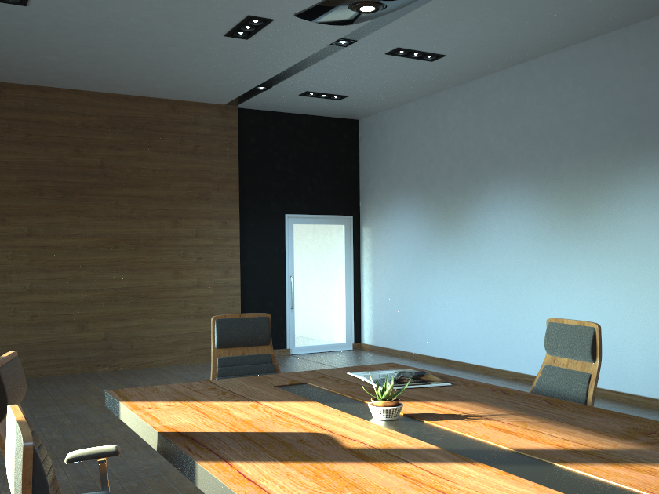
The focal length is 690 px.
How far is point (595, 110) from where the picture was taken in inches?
287

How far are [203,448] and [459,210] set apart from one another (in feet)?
23.5

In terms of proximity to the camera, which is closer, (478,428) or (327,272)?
(478,428)

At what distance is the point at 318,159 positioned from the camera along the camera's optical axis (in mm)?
10969

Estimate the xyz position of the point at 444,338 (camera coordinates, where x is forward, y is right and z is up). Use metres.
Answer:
(9.41, 1.56, -1.24)

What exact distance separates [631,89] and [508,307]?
2.79m

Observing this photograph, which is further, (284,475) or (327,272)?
(327,272)

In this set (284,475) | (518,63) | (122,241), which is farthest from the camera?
(122,241)

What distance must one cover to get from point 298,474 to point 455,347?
734 cm

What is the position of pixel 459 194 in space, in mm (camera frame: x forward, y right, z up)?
(9155, 1697, 679)

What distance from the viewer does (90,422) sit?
6245 millimetres

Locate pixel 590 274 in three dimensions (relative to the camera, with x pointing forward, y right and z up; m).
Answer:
(7.31, 2.73, -0.29)

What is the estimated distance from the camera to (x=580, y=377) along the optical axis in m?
3.57

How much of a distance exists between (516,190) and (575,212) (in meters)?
0.93

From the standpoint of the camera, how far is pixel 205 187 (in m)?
9.95

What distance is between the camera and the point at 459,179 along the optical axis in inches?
361

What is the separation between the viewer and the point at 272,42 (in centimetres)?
731

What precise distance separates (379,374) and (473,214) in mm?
5509

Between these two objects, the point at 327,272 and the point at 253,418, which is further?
the point at 327,272

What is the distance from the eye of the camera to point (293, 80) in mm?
8824

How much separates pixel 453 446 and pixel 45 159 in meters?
7.87

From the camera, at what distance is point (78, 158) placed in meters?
9.11

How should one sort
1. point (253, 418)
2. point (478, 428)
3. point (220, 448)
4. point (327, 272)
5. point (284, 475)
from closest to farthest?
1. point (284, 475)
2. point (220, 448)
3. point (478, 428)
4. point (253, 418)
5. point (327, 272)
